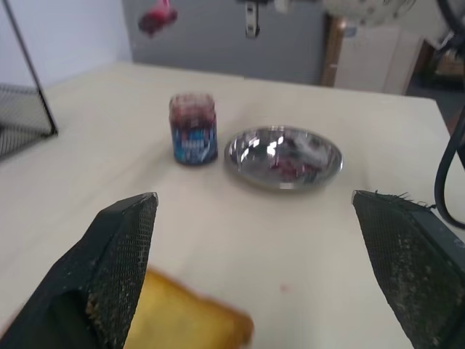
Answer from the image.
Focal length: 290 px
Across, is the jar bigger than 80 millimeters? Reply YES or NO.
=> NO
